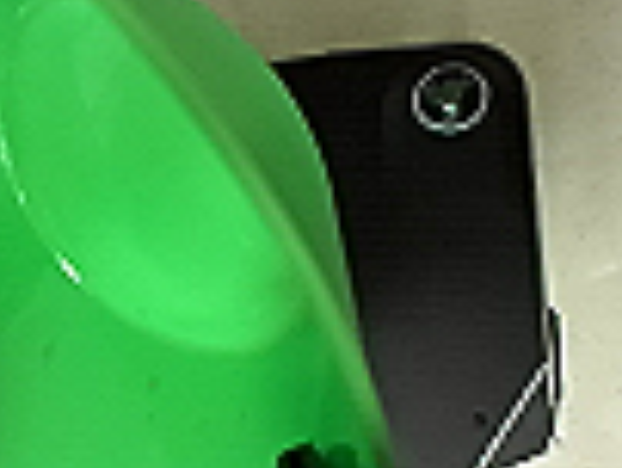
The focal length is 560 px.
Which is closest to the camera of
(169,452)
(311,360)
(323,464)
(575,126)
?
(323,464)

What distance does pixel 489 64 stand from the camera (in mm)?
441

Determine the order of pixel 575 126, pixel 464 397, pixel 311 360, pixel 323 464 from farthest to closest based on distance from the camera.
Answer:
pixel 575 126
pixel 464 397
pixel 311 360
pixel 323 464

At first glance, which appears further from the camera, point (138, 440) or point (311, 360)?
point (138, 440)

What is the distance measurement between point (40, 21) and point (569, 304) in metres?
0.675

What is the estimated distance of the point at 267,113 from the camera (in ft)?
0.400

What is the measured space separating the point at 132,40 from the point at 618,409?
0.737 metres

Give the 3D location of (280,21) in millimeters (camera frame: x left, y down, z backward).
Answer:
(45, -303, -788)

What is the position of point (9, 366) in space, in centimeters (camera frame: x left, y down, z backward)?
(10.7, 4.7, -18.8)

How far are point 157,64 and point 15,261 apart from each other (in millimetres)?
133

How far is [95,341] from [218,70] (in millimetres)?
123

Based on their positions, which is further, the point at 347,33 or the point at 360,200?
the point at 347,33

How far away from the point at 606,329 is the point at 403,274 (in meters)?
0.383

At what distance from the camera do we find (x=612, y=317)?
687 millimetres

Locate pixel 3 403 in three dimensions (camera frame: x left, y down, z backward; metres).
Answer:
(0.109, 0.060, -0.187)

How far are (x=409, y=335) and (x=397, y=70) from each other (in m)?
0.208

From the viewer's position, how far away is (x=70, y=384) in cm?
19.0

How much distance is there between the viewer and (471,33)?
733 mm

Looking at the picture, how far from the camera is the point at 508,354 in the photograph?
0.405 metres

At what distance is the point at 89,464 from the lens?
0.608 ft

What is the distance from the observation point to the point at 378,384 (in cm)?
41.8

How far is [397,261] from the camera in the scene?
430 millimetres

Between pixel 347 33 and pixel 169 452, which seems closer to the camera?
pixel 169 452
